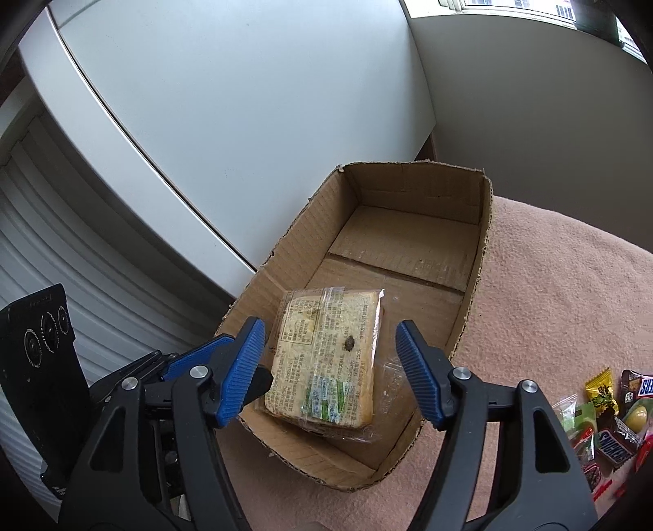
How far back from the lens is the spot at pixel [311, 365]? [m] 0.167
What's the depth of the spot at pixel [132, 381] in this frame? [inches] 2.4
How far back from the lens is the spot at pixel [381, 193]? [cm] 27.4
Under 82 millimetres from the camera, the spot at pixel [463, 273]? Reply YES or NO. NO
